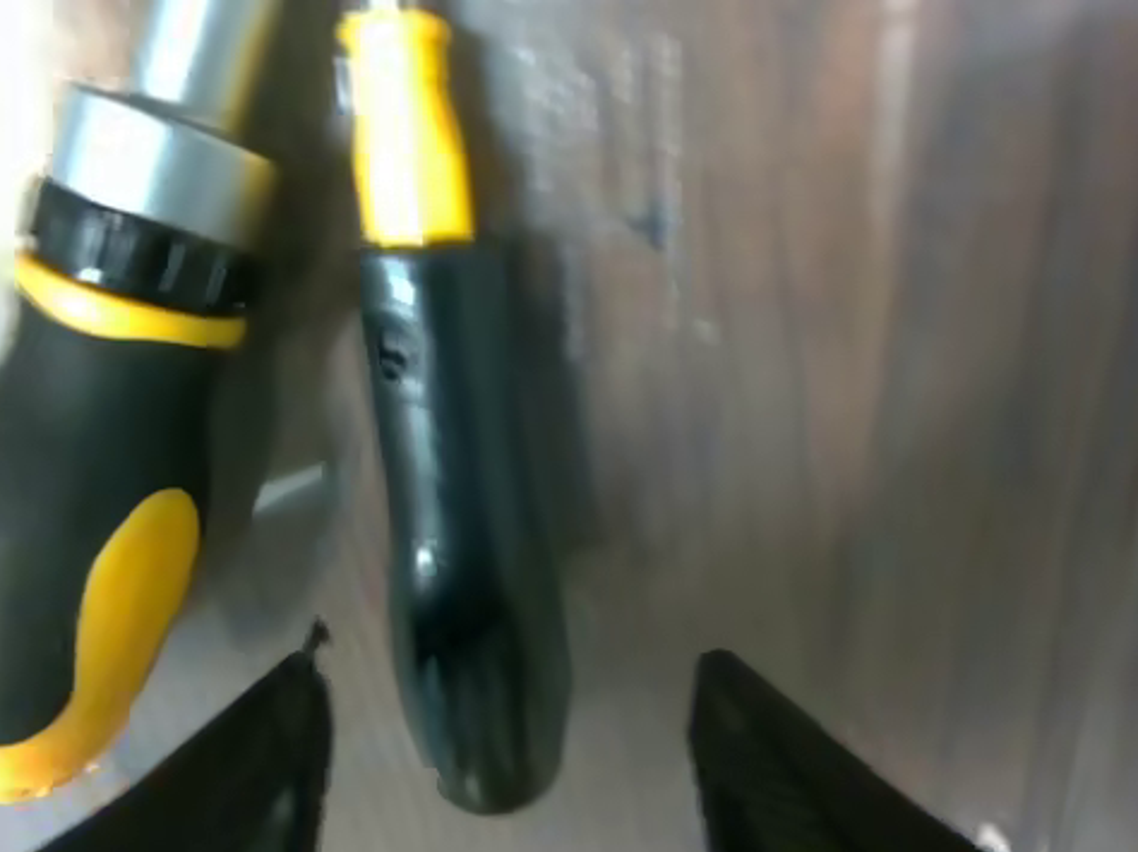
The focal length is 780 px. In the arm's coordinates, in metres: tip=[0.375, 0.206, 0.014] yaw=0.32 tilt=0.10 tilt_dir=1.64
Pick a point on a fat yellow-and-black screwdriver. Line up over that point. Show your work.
Fat yellow-and-black screwdriver: pixel (61, 553)
Spot straight below the gripper: (504, 694)
Offset right in the image ≈ -0.047 m
Offset up in the image ≈ 0.024 m
Image right, in the arm's axes = (cos(yaw), sin(yaw)) = (cos(0.32), sin(0.32)) = (0.949, 0.315)
Image up, in the arm's axes = (-sin(yaw), cos(yaw)) = (-0.315, 0.949)
Move = offset right × image right + offset up × image up = -0.047 × (0.949, 0.315) + 0.024 × (-0.315, 0.949) = (-0.052, 0.008) m
Target = tip + move = (0.375, 0.206) + (-0.052, 0.008) = (0.323, 0.214) m
Length of the move = √((-0.052)² + 0.008²) = 0.053 m
Already lined up (within 0.02 m)? 0.053 ≥ 0.02, so no
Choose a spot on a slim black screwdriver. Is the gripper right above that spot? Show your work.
Slim black screwdriver: pixel (445, 483)
Spot straight below the gripper: (504, 694)
Offset right in the image ≈ -0.008 m
Offset up in the image ≈ 0.028 m
Image right, in the arm's axes = (cos(yaw), sin(yaw)) = (cos(0.32), sin(0.32)) = (0.949, 0.315)
Image up, in the arm's axes = (-sin(yaw), cos(yaw)) = (-0.315, 0.949)
Move = offset right × image right + offset up × image up = -0.008 × (0.949, 0.315) + 0.028 × (-0.315, 0.949) = (-0.016, 0.024) m
Target = tip + move = (0.375, 0.206) + (-0.016, 0.024) = (0.359, 0.230) m
Length of the move = √((-0.016)² + 0.024²) = 0.029 m
Lined up (within 0.02 m)? 0.029 ≥ 0.02, so no
